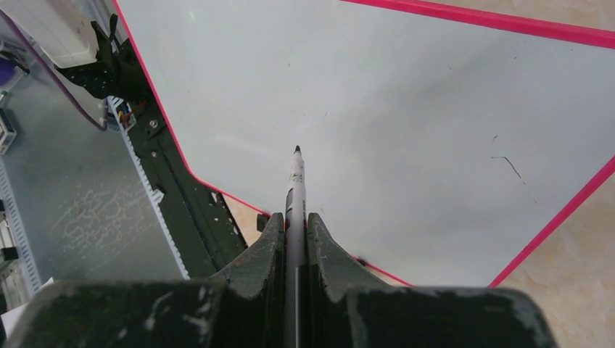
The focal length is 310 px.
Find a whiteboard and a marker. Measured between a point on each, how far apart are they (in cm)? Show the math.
Whiteboard: pixel (421, 103), depth ≈ 20.9 cm
Marker: pixel (295, 222), depth ≈ 12.0 cm
Offset in the image plane ≈ 10.5 cm
Depth offset = 20.9 − 12.0 = 8.9 cm
Straight-line distance = √(offset in the image plane² + depth offset²) = √(10.5² + 8.9²) = 13.8 cm
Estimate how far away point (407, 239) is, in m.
0.31
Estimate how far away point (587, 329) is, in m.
0.33
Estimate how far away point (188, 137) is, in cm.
41.1
